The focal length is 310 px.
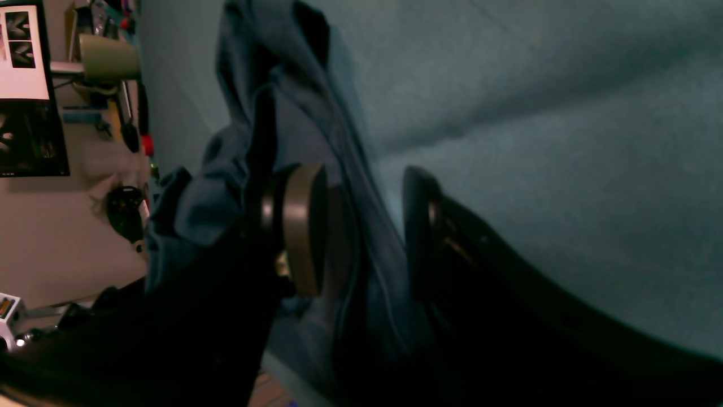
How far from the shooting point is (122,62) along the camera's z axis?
58.9 cm

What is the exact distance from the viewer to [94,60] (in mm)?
570

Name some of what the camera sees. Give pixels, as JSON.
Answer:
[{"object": "T-shirt", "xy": [316, 130]}]

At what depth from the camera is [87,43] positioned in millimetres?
564
